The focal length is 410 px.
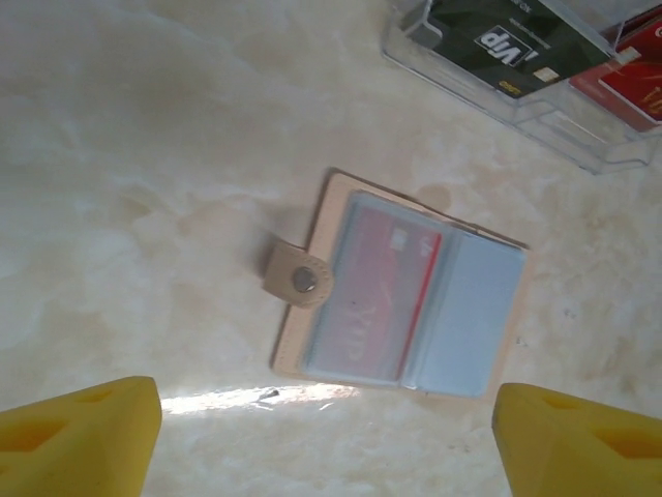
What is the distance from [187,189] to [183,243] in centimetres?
2.3

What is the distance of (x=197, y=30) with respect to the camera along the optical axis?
16.6cm

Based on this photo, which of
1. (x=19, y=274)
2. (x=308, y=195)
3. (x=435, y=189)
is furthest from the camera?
(x=435, y=189)

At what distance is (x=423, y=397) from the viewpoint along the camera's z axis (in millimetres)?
247

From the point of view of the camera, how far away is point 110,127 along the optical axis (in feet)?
0.515

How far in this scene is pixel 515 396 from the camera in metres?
0.085

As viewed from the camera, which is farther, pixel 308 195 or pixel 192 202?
pixel 308 195

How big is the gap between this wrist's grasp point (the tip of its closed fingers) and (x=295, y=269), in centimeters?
8.4

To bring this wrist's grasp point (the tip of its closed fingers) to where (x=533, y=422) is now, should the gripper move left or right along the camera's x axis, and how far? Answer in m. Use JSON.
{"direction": "right", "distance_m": 0.040}

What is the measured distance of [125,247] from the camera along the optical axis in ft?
0.543

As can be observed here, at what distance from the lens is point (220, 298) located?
18.5cm

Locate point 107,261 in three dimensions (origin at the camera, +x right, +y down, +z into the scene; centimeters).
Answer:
(-8.8, 0.4, 16.3)

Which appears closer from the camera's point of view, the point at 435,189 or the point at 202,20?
the point at 202,20

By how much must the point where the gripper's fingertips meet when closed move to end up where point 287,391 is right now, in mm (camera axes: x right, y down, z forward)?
(-20, 37, 112)

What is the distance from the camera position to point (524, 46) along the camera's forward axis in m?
0.197

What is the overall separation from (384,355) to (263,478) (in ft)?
0.291

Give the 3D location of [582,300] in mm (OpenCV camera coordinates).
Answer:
(195, 37, 304)

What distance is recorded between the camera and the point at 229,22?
0.171 metres

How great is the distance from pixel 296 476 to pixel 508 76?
0.245 m

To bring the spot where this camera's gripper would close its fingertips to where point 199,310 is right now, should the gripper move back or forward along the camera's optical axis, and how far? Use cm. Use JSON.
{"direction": "forward", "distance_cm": 8.8}

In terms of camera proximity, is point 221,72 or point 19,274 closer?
point 19,274

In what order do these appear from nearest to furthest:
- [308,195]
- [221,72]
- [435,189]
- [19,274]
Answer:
[19,274] → [221,72] → [308,195] → [435,189]

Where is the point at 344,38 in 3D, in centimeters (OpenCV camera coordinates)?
(1.0, -10.2, 19.4)

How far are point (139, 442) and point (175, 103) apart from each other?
132 mm

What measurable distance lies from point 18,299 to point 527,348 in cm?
29.3

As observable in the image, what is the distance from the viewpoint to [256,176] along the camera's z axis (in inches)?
7.28

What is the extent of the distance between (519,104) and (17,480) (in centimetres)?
27.9
